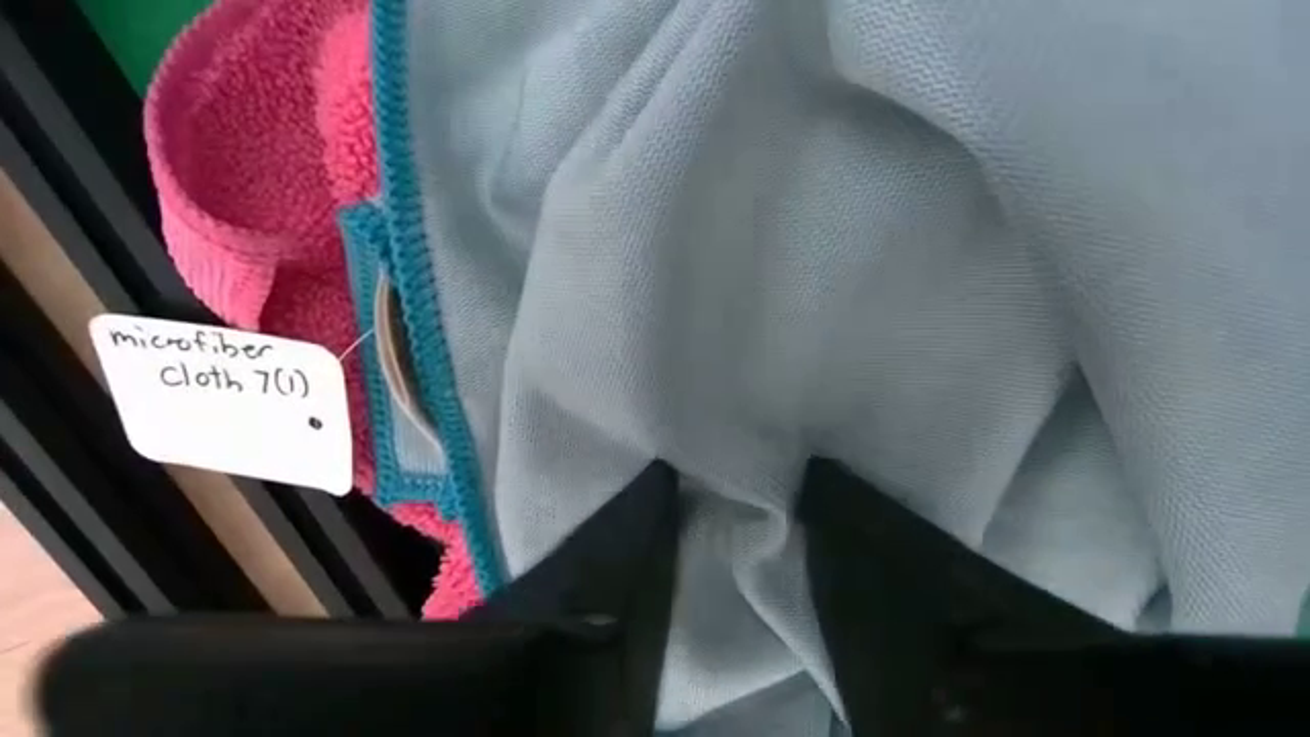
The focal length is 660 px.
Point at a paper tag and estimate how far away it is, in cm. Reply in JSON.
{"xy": [230, 396], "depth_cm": 13.1}
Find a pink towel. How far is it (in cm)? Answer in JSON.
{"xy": [260, 142], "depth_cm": 11.3}
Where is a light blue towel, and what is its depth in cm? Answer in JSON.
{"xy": [885, 234], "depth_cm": 10.1}
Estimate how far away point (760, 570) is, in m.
0.113
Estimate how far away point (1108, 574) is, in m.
0.113
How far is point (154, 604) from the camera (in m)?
0.156
